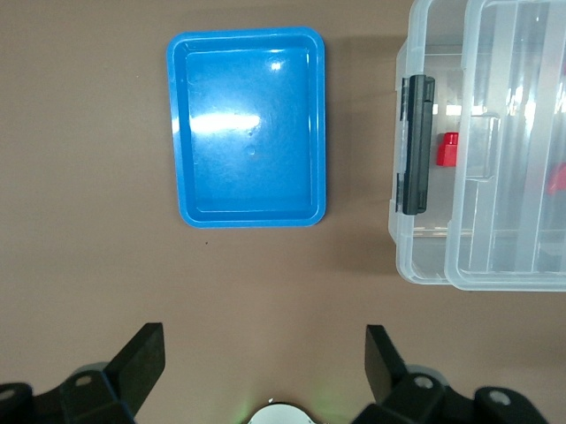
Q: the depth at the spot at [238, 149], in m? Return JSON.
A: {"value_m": 0.622}
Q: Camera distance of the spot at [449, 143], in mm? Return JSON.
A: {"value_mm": 576}
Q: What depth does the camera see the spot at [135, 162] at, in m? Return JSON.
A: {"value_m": 0.635}
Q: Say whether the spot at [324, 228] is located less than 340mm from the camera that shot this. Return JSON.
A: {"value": false}
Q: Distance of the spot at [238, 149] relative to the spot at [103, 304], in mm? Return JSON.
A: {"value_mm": 424}
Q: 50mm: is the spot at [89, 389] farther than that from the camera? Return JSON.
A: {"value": true}
